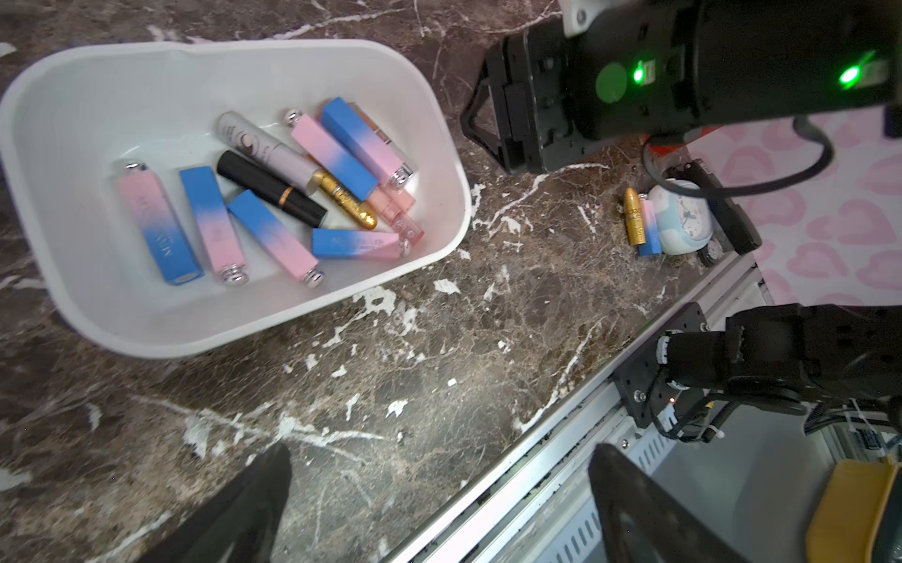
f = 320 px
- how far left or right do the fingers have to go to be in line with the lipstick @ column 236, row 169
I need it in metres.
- 0.148 m left
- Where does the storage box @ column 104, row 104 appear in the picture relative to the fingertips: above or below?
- above
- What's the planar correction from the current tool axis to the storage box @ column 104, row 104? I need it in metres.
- 0.201 m left, 0.092 m up
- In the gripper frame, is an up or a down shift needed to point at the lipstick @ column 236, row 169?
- up
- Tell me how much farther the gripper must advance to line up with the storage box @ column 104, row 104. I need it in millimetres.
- 151 mm
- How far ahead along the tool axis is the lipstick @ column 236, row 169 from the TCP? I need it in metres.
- 0.177 m
